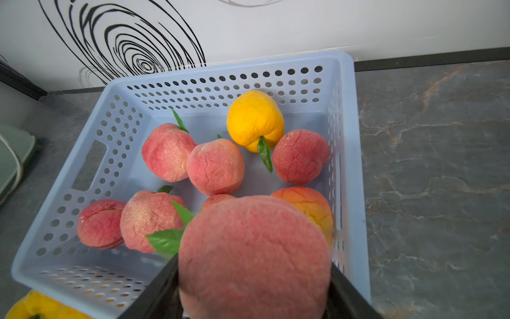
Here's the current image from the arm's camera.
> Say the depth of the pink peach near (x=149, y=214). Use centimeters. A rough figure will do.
I'd say 20 centimeters.
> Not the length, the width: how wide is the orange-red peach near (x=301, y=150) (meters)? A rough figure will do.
Just about 0.05 meters.
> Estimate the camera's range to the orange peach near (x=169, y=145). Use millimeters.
Looks like 220 millimeters.
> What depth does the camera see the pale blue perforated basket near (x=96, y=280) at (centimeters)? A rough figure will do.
20 centimeters from the camera.
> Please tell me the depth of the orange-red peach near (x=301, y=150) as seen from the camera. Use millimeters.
About 175 millimeters from the camera.
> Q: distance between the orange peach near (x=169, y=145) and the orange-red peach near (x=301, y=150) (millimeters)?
Close to 157 millimeters.
